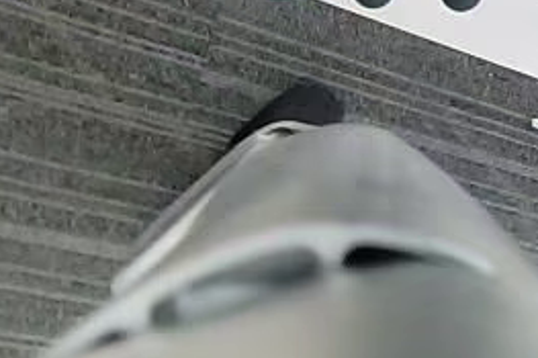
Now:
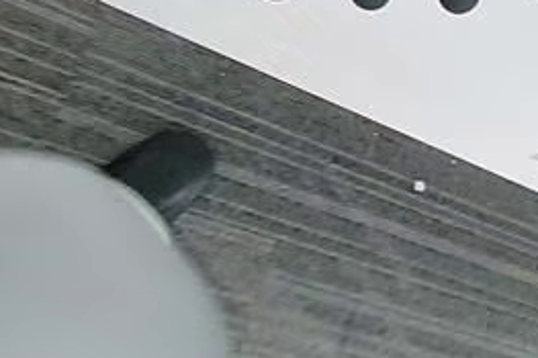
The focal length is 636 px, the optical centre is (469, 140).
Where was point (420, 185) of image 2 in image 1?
[537, 122]
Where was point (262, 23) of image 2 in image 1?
out of view
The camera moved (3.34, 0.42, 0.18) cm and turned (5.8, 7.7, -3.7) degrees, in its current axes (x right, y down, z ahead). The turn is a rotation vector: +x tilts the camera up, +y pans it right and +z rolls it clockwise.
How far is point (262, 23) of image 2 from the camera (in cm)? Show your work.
In image 1: out of view, so can't triangulate
Depth by eye ≈ 50.6 cm
